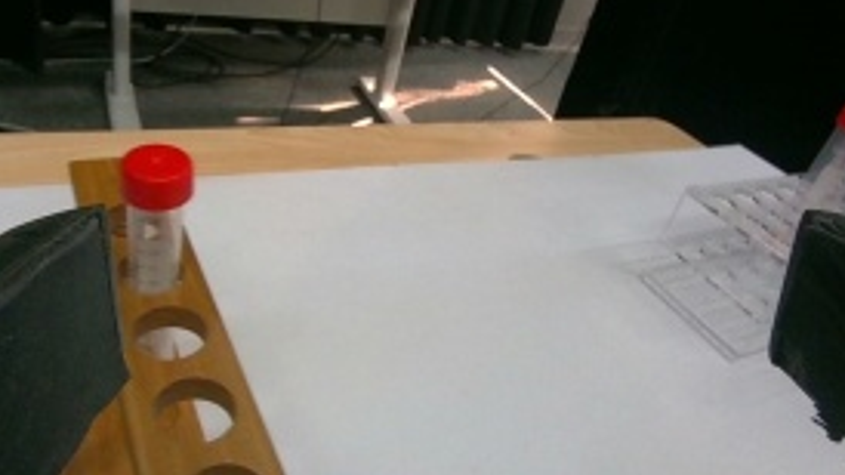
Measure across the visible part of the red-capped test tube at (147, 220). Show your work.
Physical size ≈ 1.6 cm
Edges: (127, 220), (183, 220)
Size in pixels = 183 - 127 = 56 px
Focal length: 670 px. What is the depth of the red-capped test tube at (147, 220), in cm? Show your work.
Distance from the camera = focal length * physical size / size in pixels = 670 * 1.6 / 56 = 19.1 cm
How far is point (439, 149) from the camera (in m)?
0.577
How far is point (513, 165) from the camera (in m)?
0.538
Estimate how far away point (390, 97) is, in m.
2.008
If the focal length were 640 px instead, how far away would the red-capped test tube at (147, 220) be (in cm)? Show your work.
Distance from the camera = focal length * physical size / size in pixels = 640 * 1.6 / 56 = 18.3 cm
